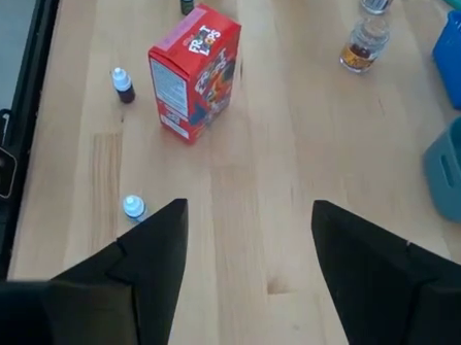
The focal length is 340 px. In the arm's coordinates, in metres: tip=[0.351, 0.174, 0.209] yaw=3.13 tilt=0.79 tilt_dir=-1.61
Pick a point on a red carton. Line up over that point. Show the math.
Red carton: at (194, 72)
Going straight down, the gripper lands at: (227, 278)
Error right in the picture ≈ -0.030 m
Error up in the picture ≈ 0.139 m
Picture right, in the arm's axes = (cos(yaw), sin(yaw)) = (cos(3.13), sin(3.13)) = (-1.000, 0.012)
Picture up, in the arm's axes = (-sin(yaw), cos(yaw)) = (-0.012, -1.000)
Move = error right × picture right + error up × picture up = -0.030 × (-1.000, 0.012) + 0.139 × (-0.012, -1.000) = (0.028, -0.139) m
New position = tip + move = (0.351, 0.174) + (0.028, -0.139) = (0.379, 0.035) m
Length of the move = √(0.028² + (-0.139)²) = 0.142 m
Lined up already (within 0.02 m)? 0.142 ≥ 0.02, so no
